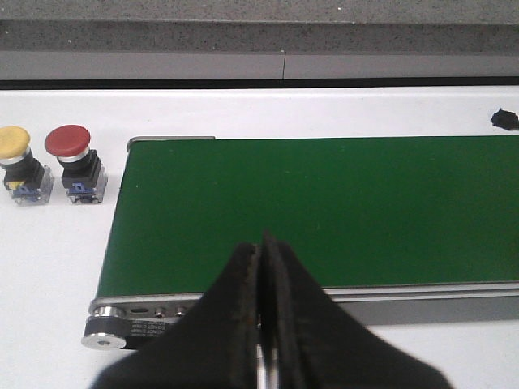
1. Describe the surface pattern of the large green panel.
The large green panel looks plain and uniformly dark green, with no visible pattern.
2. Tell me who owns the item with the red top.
The photo doesn't show who owns the red-topped item, so I can't tell.
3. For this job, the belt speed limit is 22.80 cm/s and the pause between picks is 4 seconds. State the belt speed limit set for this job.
The belt speed limit for this job is 22.80 cm/s.
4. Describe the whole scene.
A large, flat green panel with metal edging rests on a white surface. To its left stand two small dark items, one with a yellow top and one with a red top. A dark, blurry pointed shape reaches up from the bottom of the view, and a grey strip runs along the back.
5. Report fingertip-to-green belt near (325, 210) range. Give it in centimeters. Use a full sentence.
The Euclidean distance from the gripper fingertips to the green belt near (325, 210) is 21.3 cm.
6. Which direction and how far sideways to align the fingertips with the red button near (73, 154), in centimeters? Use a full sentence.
The horizontal offset in the image from the tool tip to the red button near (73, 154) is 15.8 cm left.
